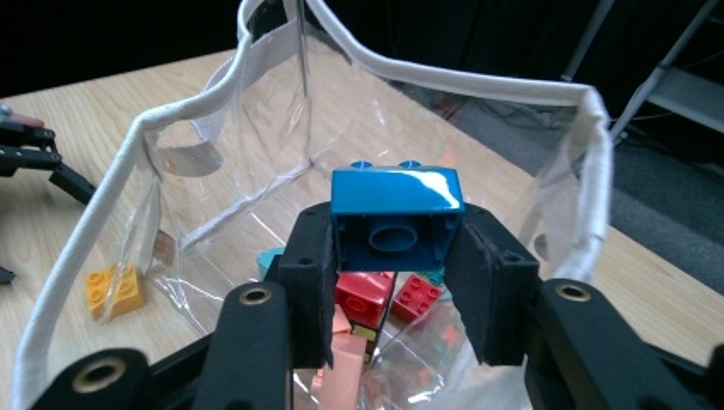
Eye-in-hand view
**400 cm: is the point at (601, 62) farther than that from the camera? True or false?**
false

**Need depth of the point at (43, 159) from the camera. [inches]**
Looks like 12.3 in.

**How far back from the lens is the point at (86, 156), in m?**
It's about 0.390 m away.

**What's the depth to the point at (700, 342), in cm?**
31.9 cm from the camera.

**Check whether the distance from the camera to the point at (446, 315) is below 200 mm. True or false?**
false

